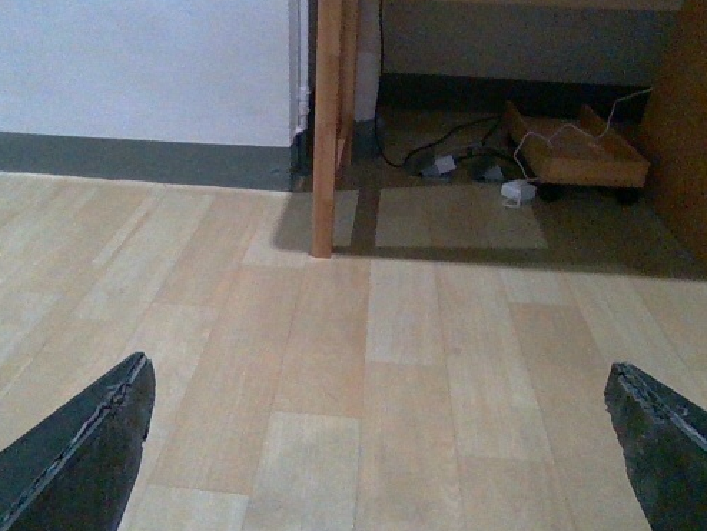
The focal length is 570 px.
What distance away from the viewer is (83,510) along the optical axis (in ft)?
0.252

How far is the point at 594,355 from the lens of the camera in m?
0.906

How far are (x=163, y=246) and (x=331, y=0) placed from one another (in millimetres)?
554

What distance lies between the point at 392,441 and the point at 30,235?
833mm

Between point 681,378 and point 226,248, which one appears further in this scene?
point 226,248

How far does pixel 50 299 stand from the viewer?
0.938m

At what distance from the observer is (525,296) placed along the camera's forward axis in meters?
1.032

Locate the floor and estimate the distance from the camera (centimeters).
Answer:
(345, 378), 83.1 centimeters

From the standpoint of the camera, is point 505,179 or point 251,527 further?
point 505,179

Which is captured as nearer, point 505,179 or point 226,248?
point 226,248

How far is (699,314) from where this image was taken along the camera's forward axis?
3.354ft

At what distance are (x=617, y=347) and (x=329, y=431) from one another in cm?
49.7

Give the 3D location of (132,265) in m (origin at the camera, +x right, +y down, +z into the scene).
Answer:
(-0.408, 0.000, 1.036)

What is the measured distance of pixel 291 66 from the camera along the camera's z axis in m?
1.091

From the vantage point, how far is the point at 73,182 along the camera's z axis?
51.31 inches

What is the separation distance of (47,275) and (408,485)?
729 millimetres

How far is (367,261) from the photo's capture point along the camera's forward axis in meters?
1.102

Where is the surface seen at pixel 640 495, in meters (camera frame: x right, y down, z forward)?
(0.046, 0.037, 0.093)
